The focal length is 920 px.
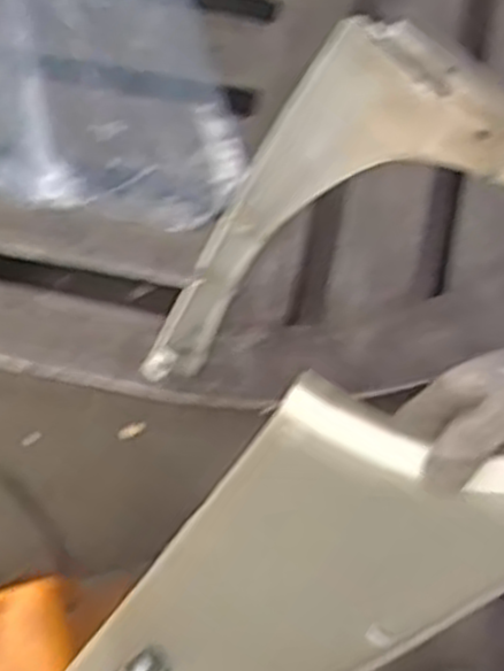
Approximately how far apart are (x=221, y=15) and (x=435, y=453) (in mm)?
659

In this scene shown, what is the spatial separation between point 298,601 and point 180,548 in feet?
0.204

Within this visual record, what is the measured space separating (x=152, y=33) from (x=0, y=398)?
67.5 cm

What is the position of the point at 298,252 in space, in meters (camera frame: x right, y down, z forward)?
(0.049, -0.086, 0.952)

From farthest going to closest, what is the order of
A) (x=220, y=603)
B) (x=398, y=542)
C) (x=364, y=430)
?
1. (x=364, y=430)
2. (x=398, y=542)
3. (x=220, y=603)

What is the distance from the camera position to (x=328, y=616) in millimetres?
437

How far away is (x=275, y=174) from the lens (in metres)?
0.878

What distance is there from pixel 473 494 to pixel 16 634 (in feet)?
0.937

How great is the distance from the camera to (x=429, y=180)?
93.0 centimetres

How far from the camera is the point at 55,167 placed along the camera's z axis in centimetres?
89.8

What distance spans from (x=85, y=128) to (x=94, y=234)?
0.352 ft

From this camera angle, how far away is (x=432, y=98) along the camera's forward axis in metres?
0.928

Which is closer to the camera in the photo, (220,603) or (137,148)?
(220,603)

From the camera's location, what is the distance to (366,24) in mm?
852

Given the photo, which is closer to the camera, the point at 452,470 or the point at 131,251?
the point at 452,470

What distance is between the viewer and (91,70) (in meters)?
0.944

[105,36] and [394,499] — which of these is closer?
[394,499]

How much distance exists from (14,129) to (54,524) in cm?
68.4

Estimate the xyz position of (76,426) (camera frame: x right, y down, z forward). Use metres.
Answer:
(-0.271, 0.142, 1.439)

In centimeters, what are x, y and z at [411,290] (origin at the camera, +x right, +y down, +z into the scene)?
(16.1, -4.6, 92.2)

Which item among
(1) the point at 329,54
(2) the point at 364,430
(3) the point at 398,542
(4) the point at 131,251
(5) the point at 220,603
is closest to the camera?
(5) the point at 220,603

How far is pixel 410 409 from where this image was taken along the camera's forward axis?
54.5cm

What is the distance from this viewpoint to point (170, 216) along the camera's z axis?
0.946m
